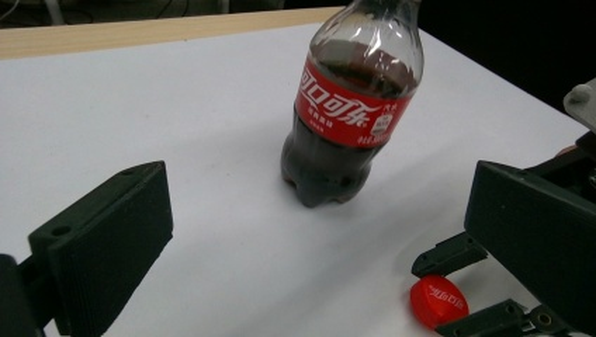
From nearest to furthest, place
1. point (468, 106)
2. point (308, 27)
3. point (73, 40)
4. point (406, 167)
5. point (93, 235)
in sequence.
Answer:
point (93, 235) → point (406, 167) → point (73, 40) → point (468, 106) → point (308, 27)

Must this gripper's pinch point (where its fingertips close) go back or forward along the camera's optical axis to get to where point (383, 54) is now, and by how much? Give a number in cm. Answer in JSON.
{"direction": "forward", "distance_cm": 3.7}

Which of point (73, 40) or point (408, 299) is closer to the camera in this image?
point (408, 299)

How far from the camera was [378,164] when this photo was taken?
25.8 cm

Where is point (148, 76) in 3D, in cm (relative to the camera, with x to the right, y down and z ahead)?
(-13.4, -8.2, 27.1)

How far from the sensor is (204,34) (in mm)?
345

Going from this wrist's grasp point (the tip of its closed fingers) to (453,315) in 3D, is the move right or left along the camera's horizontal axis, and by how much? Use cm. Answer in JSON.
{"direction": "right", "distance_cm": 7.5}

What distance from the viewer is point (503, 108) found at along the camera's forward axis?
378 mm

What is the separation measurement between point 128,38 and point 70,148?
159 mm

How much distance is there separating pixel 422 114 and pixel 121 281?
32.3cm

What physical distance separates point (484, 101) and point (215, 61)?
326 millimetres

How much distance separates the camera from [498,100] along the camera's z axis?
391mm

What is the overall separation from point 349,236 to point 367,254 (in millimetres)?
16

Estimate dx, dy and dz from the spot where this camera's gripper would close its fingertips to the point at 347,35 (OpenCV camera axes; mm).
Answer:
(15, -74, 39)

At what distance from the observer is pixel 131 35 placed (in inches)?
12.32

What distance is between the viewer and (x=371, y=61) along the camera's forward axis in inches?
5.94

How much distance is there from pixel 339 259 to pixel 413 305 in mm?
50

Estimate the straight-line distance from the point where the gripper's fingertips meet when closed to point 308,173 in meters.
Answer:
0.085

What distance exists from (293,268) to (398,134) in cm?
17.6

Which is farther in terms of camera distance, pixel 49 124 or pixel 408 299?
pixel 49 124

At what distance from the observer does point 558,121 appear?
390 millimetres

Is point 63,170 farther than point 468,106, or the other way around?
point 468,106

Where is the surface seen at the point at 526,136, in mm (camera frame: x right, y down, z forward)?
(261, -37, 346)

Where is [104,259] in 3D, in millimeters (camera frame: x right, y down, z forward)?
(-40, 19, 63)

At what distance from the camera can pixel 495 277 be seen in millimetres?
209

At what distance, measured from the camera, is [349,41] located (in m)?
0.152

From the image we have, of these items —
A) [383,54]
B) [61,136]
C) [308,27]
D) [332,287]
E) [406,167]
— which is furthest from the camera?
[308,27]
